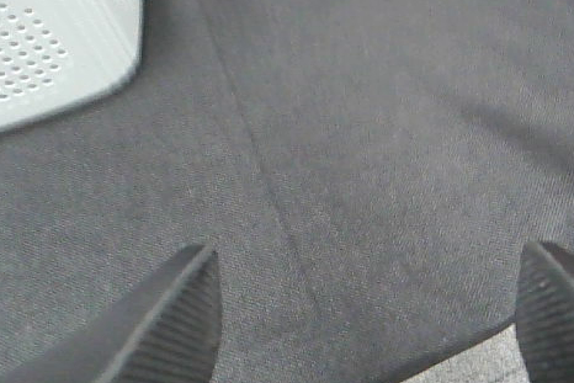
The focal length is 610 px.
The approach depth from the fingertips to the basket at column 48, row 8 is about 24 centimetres.
The lateral and vertical move bringing the gripper in line with the basket at column 48, row 8 is 17 centimetres to the left and 1 centimetre up.
